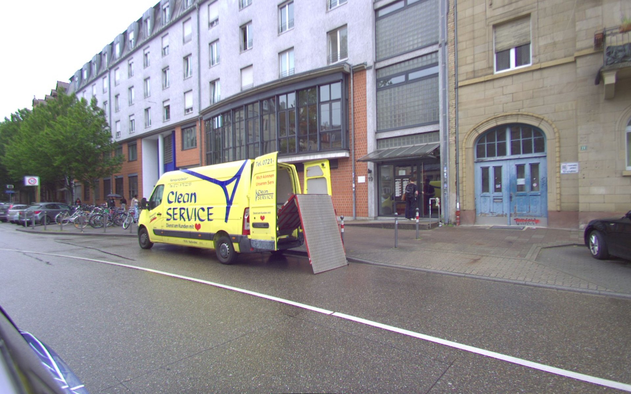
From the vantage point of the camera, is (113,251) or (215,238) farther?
(113,251)

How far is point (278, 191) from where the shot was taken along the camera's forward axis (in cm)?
685

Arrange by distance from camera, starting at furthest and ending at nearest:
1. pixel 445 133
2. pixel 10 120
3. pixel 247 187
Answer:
pixel 10 120
pixel 445 133
pixel 247 187

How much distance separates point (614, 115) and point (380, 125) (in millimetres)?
8266

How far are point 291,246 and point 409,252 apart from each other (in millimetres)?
2996

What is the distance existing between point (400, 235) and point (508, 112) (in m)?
5.99

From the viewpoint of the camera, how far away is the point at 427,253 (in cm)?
817

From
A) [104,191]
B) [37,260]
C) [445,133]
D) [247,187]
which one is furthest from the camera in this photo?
[104,191]

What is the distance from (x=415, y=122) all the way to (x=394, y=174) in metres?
3.18

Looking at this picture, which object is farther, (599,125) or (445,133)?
(445,133)

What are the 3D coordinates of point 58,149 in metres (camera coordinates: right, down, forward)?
(-21.79, -3.89, 28.38)

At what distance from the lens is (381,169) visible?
1601 cm

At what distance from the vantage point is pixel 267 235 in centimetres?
681

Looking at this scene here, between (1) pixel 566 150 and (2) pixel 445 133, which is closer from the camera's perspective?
(1) pixel 566 150

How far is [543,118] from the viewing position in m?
11.1

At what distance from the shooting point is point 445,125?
13084 mm

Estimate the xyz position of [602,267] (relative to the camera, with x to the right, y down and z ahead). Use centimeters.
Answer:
(572, 136, 644)

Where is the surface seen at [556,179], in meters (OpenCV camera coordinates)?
(8.16, -0.53, 10.89)

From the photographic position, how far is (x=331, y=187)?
8.25m

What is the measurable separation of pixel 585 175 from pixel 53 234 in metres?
22.0

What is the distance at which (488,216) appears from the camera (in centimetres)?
1247

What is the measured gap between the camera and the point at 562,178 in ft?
35.4

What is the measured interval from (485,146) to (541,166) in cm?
416
